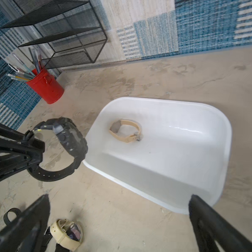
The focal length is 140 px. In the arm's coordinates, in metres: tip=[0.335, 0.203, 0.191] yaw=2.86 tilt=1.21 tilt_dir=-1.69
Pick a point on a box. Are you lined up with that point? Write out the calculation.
Box: at (171, 156)
Spot straight below the gripper: (166, 235)
Gap right in the picture ~ 0.036 m
Gap up in the picture ~ 0.114 m
Picture right, in the arm's axes = (cos(yaw), sin(yaw)) = (cos(2.86), sin(2.86)) = (-0.961, 0.278)
Picture up, in the arm's axes = (-sin(yaw), cos(yaw)) = (-0.278, -0.961)
Move = gap right * picture right + gap up * picture up = 0.036 * (-0.961, 0.278) + 0.114 * (-0.278, -0.961) = (-0.066, -0.100) m
Target = tip + move = (0.335, 0.203) + (-0.066, -0.100) = (0.269, 0.103) m
Length of the move = sqrt((-0.066)**2 + (-0.100)**2) = 0.120 m
Lined up (within 0.02 m)? 0.120 >= 0.02, so no
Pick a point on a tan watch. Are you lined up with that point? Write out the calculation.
Tan watch: at (125, 130)
Spot straight below the gripper: (166, 235)
Gap right in the picture ~ -0.056 m
Gap up in the picture ~ 0.198 m
Picture right, in the arm's axes = (cos(yaw), sin(yaw)) = (cos(2.86), sin(2.86)) = (-0.961, 0.278)
Picture up, in the arm's axes = (-sin(yaw), cos(yaw)) = (-0.278, -0.961)
Move = gap right * picture right + gap up * picture up = -0.056 * (-0.961, 0.278) + 0.198 * (-0.278, -0.961) = (-0.001, -0.206) m
Target = tip + move = (0.335, 0.203) + (-0.001, -0.206) = (0.334, -0.003) m
Length of the move = sqrt((-0.001)**2 + (-0.206)**2) = 0.206 m
Lined up (within 0.02 m)? 0.206 >= 0.02, so no
